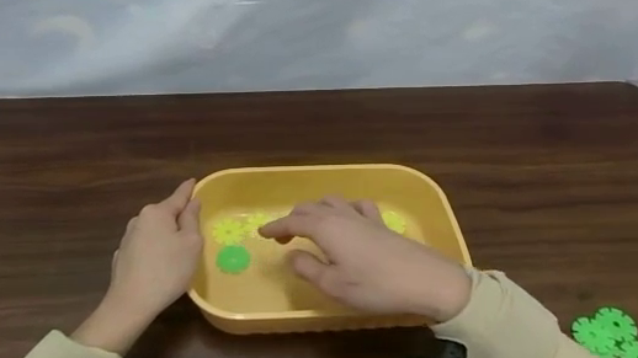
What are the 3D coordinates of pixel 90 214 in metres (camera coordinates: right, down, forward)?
(-0.234, 0.042, 0.582)

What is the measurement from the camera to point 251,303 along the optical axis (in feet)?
1.753

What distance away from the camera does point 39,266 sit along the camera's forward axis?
540mm

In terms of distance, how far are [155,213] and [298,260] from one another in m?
0.124

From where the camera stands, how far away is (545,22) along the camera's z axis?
67.9cm

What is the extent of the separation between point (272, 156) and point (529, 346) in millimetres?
341

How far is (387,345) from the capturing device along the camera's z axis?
520 mm

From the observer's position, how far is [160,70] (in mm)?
660

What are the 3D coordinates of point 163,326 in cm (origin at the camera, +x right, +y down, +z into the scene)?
(-13.7, 14.2, 52.2)

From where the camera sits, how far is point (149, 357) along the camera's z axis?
1.659 ft

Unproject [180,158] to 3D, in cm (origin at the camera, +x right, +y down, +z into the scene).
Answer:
(-15.6, -2.5, 63.9)

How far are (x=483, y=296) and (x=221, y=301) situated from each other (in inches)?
9.52

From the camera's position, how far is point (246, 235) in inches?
22.88

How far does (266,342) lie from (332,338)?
5.7 centimetres

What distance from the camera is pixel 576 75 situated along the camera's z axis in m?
0.782

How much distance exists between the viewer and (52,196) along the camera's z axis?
58.8cm
